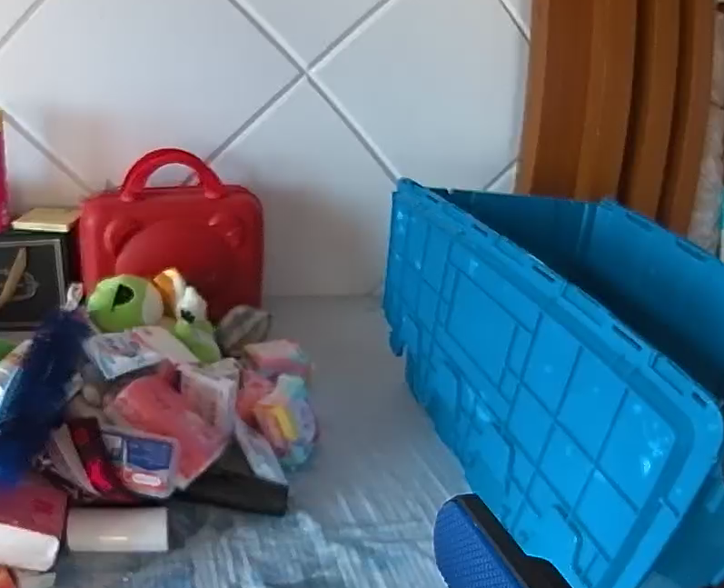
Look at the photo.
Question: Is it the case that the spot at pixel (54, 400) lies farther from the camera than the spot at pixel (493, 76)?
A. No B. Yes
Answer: A.

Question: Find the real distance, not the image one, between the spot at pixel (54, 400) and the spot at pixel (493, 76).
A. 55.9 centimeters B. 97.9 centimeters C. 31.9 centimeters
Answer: B.

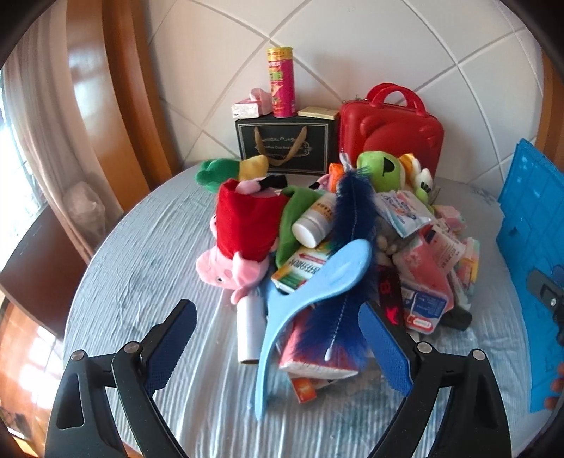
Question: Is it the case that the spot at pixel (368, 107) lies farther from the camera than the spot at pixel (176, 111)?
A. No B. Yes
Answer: A.

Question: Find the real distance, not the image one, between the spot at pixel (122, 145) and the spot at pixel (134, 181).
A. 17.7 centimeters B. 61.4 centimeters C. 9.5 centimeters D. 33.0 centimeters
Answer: A.

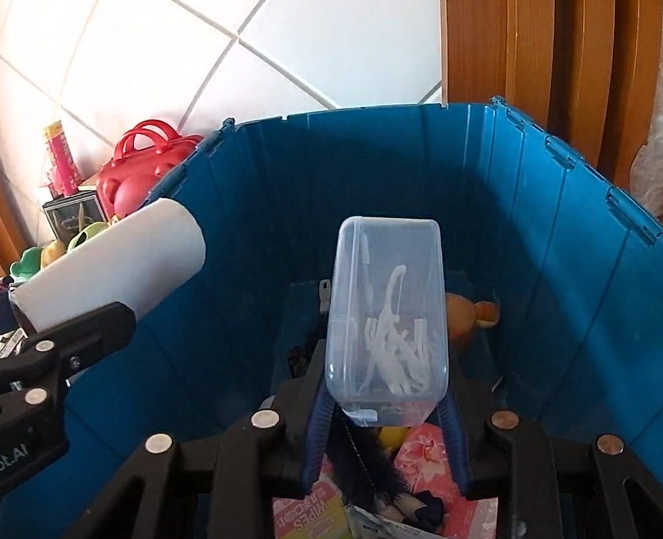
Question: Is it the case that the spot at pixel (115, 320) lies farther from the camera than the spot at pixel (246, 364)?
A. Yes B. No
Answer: B.

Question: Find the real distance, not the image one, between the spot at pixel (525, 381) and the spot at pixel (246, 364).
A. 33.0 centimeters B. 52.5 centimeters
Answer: A.

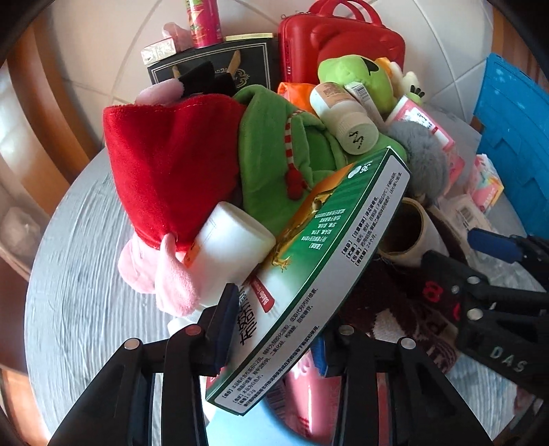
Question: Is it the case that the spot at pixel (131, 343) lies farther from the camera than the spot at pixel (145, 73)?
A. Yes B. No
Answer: B.

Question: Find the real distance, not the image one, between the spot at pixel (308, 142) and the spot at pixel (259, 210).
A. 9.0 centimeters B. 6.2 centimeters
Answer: A.

